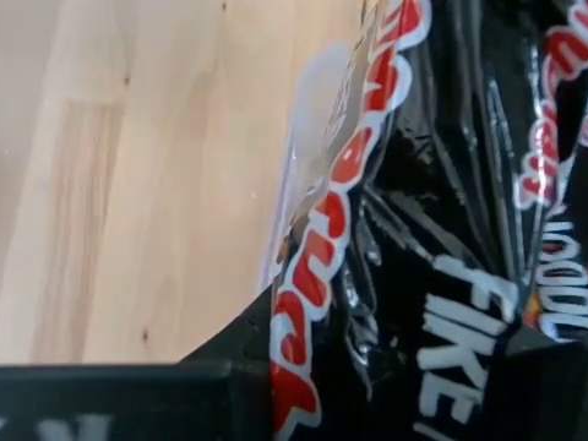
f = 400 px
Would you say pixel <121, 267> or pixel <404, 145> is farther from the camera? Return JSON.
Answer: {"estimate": "pixel <121, 267>"}
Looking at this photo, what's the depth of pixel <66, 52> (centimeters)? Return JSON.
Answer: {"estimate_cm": 23.5}
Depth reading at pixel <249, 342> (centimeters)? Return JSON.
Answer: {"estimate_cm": 6.6}
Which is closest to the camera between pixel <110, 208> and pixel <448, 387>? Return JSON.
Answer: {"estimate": "pixel <448, 387>"}
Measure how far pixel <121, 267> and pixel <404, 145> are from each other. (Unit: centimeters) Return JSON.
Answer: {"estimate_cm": 18.9}
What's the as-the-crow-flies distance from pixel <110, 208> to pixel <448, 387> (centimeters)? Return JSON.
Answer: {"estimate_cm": 20.4}
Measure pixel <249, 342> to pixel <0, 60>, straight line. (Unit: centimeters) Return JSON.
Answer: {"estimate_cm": 25.9}
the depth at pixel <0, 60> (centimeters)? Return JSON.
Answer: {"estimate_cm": 23.3}
